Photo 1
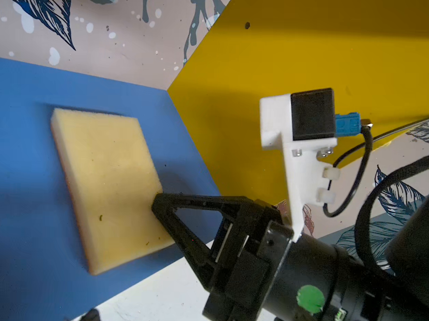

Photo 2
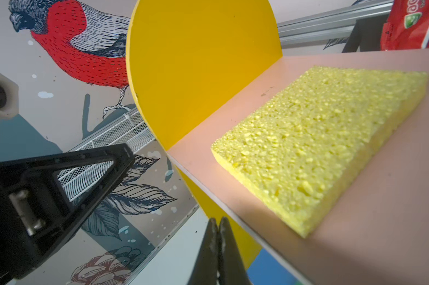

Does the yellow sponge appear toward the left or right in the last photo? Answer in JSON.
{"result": "right"}
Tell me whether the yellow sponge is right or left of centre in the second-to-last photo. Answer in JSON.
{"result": "left"}
